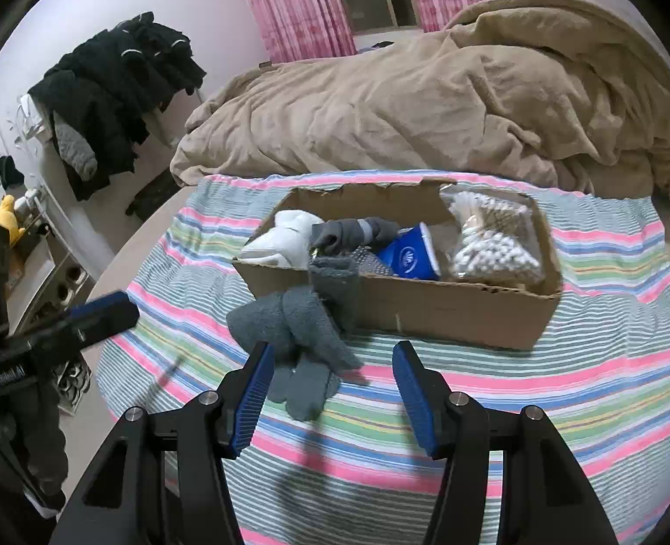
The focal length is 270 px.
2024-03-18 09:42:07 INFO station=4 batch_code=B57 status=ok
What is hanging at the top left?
Dark clothing is hanging there against the wall.
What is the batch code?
The batch code is B57.
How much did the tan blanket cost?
Can't tell from the photo
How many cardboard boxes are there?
One
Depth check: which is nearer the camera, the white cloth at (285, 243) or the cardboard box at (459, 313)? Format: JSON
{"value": "cardboard box"}
